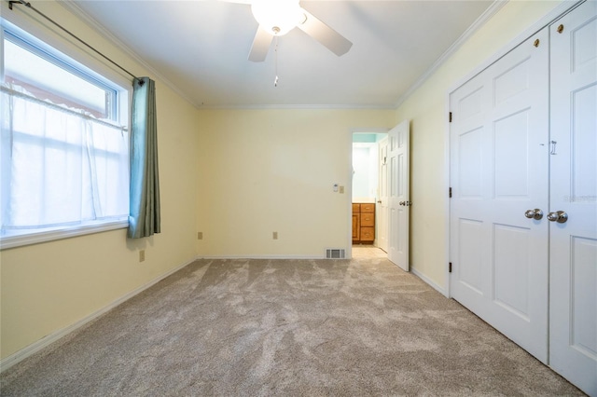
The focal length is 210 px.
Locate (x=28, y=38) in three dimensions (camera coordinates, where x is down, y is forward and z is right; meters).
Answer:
(-1.07, 1.43, -1.81)

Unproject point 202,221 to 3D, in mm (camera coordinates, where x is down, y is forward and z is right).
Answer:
(376, 3533, -1574)

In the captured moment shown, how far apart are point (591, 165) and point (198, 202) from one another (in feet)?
13.1

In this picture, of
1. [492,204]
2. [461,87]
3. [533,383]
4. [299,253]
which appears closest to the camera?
[533,383]

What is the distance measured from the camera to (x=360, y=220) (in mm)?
4641

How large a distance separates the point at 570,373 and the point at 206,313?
2386mm

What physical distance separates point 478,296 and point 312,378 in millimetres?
1585

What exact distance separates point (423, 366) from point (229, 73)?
3.20m

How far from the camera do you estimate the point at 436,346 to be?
145cm

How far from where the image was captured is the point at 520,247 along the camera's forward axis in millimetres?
1469

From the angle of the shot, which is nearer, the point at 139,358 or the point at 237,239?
the point at 139,358

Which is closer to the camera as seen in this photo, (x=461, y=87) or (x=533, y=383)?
(x=533, y=383)

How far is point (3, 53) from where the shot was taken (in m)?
1.29

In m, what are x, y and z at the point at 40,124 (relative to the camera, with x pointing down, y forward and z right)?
(-0.51, 1.46, -1.76)

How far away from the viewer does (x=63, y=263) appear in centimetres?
159

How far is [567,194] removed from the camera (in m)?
1.19

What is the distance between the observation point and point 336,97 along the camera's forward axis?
3189mm

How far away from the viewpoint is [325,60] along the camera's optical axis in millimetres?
2281

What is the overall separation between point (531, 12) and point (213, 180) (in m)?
3.74

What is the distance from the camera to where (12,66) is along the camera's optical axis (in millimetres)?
1368

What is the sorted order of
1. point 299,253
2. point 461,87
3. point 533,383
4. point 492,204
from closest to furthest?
point 533,383
point 492,204
point 461,87
point 299,253

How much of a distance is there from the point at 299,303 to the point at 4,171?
2264mm

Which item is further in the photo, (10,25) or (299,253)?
(299,253)
